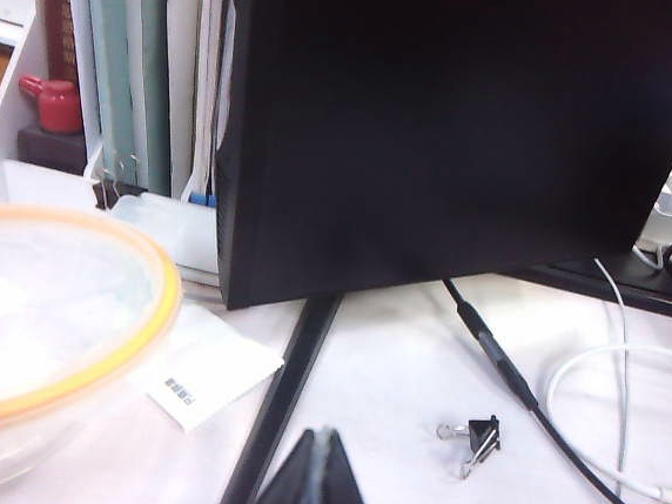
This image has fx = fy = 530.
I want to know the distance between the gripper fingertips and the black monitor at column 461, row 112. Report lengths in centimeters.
~24.4 centimeters

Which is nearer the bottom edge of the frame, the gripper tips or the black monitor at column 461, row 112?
the gripper tips

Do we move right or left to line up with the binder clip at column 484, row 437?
right

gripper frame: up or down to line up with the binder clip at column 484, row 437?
down

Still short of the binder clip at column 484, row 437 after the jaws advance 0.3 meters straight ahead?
no

